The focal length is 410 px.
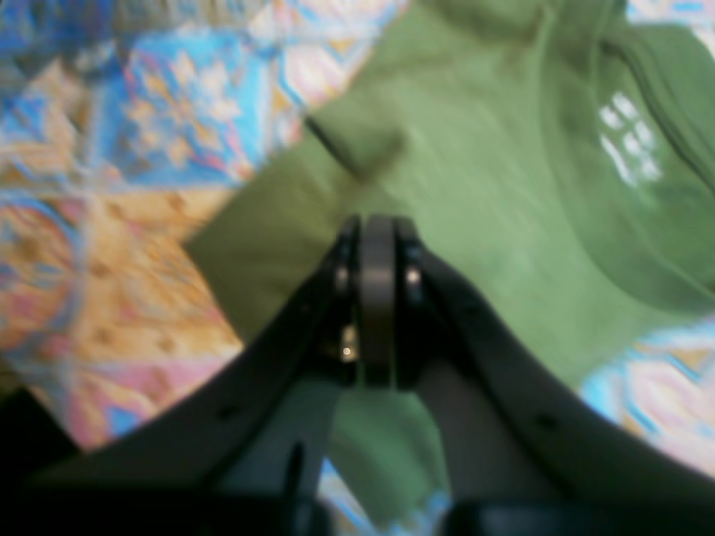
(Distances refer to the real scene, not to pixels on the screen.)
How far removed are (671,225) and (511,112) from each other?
103 millimetres

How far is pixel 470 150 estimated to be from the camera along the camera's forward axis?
214mm

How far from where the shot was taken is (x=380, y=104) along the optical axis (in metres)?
0.220

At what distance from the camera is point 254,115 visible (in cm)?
22.9

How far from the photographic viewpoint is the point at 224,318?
0.215 meters

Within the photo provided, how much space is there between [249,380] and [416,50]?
220mm

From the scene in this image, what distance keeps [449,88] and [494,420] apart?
0.204m

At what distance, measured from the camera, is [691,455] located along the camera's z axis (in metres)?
0.187

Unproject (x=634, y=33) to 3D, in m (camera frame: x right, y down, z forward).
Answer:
(0.157, -0.133, 0.220)

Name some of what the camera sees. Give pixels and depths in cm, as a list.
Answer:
- t-shirt (503,185): 21.1 cm

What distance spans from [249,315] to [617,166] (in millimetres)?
210

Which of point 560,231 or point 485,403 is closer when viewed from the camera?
point 485,403

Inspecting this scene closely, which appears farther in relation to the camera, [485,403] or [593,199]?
[593,199]

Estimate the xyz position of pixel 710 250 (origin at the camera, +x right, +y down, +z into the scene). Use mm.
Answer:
(184, -9, 200)

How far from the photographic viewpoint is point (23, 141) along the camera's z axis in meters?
0.235

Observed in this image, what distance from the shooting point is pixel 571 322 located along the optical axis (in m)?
0.200

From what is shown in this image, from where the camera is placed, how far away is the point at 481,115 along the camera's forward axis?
0.715 ft
